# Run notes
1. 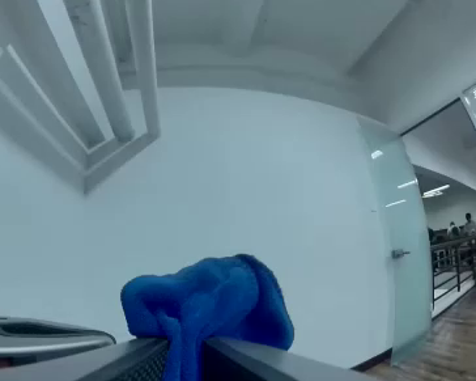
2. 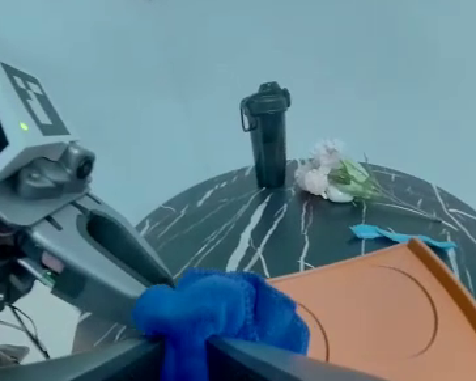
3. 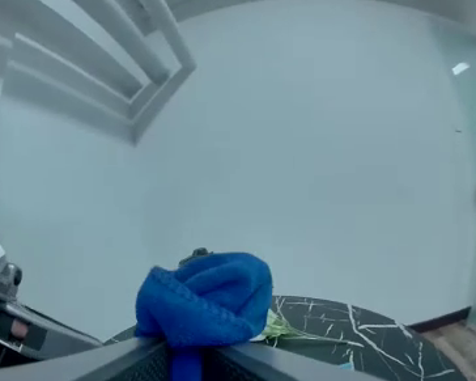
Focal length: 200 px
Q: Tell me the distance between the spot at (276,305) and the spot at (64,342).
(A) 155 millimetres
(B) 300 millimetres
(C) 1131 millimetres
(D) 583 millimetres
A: (D)
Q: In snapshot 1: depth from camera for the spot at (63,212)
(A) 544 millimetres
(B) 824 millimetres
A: (B)
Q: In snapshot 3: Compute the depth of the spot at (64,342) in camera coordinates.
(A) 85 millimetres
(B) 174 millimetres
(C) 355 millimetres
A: (A)
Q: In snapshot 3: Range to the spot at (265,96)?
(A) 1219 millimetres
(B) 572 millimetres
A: (A)
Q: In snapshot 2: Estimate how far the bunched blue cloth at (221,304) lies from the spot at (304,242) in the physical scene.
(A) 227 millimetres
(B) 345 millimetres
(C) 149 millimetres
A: (A)
